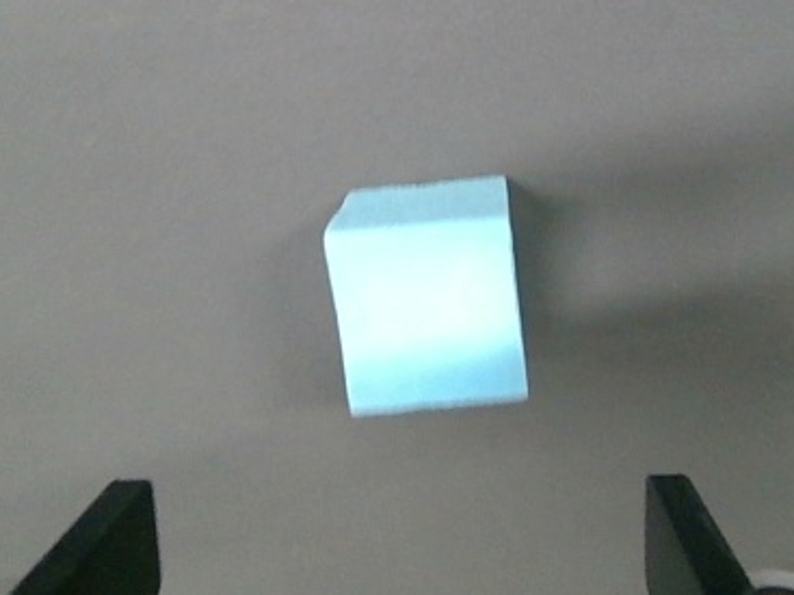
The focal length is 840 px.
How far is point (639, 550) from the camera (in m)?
0.345
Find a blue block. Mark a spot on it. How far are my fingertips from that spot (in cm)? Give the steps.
Where the fingertips would meet: pixel (404, 531), depth ≈ 16.4 cm
Blue block: pixel (422, 275), depth ≈ 25.2 cm
Ahead = object depth - fingertip depth = 25.2 - 16.4 = 8.8 cm
Right of the fingertips ≈ 0.0 cm
Down from the fingertips ≈ -4.4 cm
Distance = √(ahead² + right² + down²) = √(8.8² + 0.0² + (-4.4)²) = 9.8 cm
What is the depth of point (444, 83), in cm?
30.4
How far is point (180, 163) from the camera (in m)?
0.314
